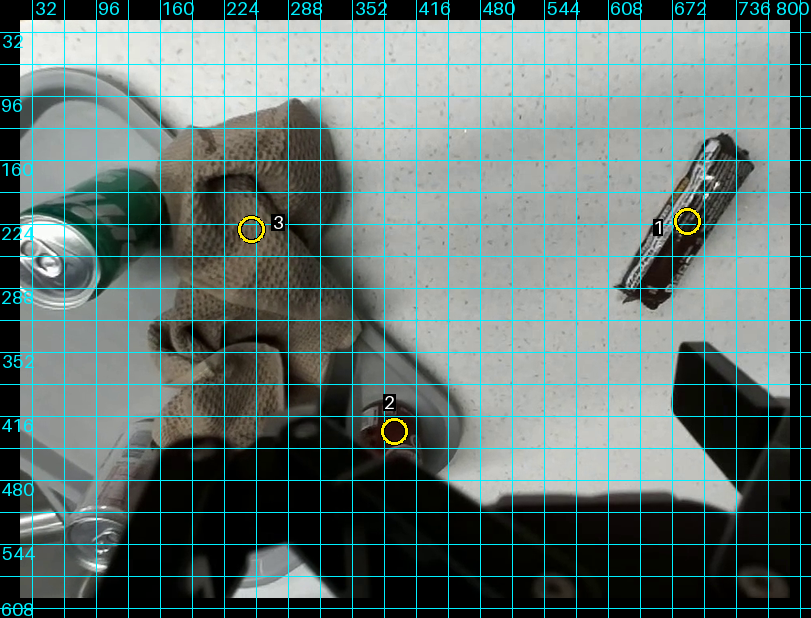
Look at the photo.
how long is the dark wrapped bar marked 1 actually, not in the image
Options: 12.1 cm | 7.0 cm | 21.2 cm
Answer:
12.1 cm
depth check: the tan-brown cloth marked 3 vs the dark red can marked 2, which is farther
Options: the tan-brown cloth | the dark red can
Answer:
the dark red can
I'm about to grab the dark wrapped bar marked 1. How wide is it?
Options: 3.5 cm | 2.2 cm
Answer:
3.5 cm
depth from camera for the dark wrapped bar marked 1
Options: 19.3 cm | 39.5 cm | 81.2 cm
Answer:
39.5 cm
